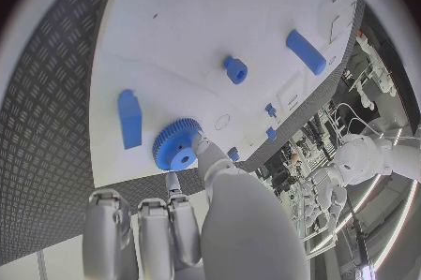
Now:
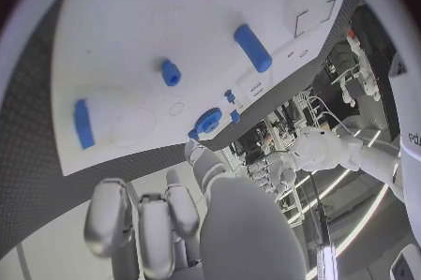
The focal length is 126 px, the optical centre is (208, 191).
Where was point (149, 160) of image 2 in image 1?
[187, 181]
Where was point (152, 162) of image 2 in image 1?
[189, 184]
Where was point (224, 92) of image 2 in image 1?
[265, 106]
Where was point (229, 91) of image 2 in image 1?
[269, 105]
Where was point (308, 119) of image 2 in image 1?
[331, 132]
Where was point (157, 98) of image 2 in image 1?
[207, 107]
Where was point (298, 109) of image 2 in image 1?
[321, 123]
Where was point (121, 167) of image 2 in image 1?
[158, 186]
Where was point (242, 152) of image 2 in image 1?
[268, 175]
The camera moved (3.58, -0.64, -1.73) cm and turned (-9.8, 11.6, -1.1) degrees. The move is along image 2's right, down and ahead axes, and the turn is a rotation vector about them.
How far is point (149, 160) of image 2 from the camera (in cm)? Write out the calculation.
Match in image 1: (187, 181)
Lens distortion: too large to triangulate
Depth ≈ 26.5 cm
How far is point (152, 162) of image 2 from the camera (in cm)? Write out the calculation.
Match in image 1: (189, 184)
Lens distortion: too large to triangulate
Depth ≈ 28.3 cm
